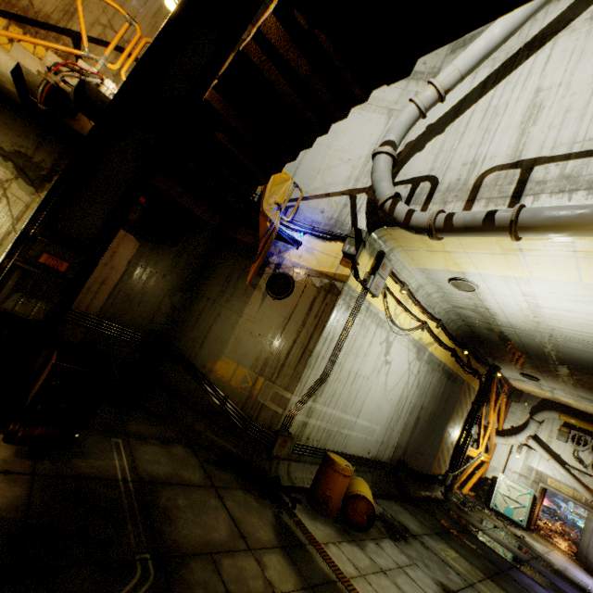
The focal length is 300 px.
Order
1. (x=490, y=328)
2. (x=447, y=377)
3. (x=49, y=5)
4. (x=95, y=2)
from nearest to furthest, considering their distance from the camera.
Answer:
(x=49, y=5) → (x=95, y=2) → (x=490, y=328) → (x=447, y=377)

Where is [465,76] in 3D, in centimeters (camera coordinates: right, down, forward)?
(403, -524, 706)

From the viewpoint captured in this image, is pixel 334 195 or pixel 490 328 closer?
pixel 334 195

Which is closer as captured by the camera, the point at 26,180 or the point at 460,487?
the point at 26,180

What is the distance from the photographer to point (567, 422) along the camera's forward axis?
54.4 ft

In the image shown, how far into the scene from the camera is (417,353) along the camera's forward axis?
1100cm

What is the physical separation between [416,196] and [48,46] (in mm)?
7967

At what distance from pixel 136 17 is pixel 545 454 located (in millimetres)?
25370

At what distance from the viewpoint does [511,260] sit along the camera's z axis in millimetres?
6871

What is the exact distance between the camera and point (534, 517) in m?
17.0

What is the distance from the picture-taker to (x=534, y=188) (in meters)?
5.66

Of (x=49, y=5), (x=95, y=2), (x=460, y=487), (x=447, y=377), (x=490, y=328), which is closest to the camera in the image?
(x=49, y=5)

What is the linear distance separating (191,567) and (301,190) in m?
8.33

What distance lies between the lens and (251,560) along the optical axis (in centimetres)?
452

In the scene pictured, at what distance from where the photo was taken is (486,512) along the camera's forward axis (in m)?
15.5

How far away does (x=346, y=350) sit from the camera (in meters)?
8.59

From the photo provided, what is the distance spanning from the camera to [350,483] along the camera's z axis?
779 centimetres

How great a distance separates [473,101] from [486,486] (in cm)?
2052

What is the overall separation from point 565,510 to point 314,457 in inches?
1685

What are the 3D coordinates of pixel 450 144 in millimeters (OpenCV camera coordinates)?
(3986, -3938, 7660)

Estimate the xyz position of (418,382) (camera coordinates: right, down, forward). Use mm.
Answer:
(4678, 3290, 11383)

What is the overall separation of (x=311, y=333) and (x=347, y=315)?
1211 mm

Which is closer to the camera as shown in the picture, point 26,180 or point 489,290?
point 26,180
